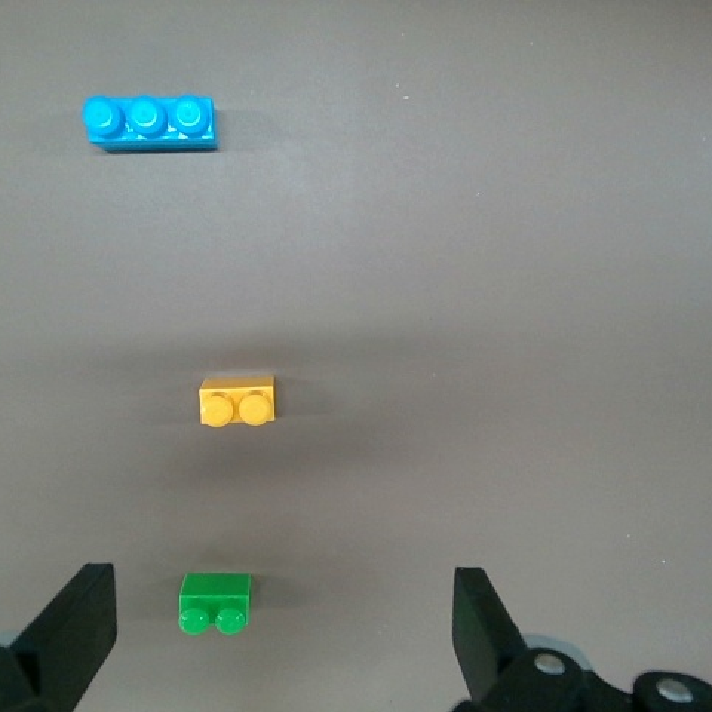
Would the green two-stud brick at (215, 604) make it through a 10 centimetres-wide passage? (yes/no) yes
What's the camera's distance to the blue three-stud brick at (149, 123) in centimeters? Roughly is fine. Spell it out. forty-two centimetres
From where this photo was taken, how far away is the green two-stud brick at (215, 604) in centimeters? Roughly is fine. Spell it out. fifty-two centimetres
